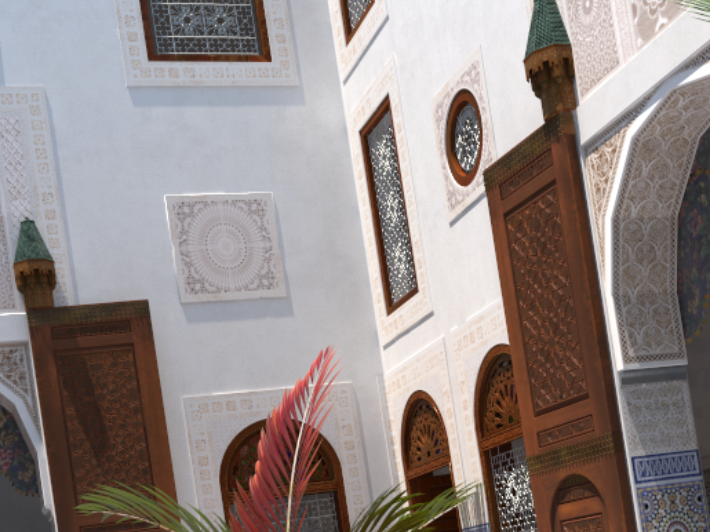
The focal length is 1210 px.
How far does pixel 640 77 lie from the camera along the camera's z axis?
4044 mm

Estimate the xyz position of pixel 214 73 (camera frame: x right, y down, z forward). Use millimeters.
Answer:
(-715, -947, 6605)

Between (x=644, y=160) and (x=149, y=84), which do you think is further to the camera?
(x=149, y=84)

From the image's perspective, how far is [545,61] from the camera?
4465 mm

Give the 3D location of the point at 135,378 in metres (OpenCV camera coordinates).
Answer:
(-1.06, 0.54, 5.89)

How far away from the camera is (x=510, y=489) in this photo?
5083 millimetres

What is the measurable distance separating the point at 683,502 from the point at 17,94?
384 centimetres

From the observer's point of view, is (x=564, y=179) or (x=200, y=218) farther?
(x=200, y=218)

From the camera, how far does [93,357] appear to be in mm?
5879

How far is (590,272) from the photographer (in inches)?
169

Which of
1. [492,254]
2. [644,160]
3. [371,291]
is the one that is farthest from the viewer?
[371,291]

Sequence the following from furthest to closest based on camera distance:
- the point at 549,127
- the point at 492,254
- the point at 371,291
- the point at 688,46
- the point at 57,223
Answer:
the point at 371,291, the point at 57,223, the point at 492,254, the point at 549,127, the point at 688,46

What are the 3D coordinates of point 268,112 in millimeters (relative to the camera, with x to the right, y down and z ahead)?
(-447, -767, 6644)

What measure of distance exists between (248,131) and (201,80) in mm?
337

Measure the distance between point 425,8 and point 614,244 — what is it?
1872 mm

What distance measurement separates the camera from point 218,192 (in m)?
6.43

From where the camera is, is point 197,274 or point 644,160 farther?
point 197,274

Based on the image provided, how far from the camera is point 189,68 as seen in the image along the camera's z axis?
21.5 ft

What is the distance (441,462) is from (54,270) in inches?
81.2

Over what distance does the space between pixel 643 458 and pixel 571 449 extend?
11.8 inches

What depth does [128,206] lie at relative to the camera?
626 cm

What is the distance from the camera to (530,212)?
15.2 feet

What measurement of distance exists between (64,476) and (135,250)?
1205 mm
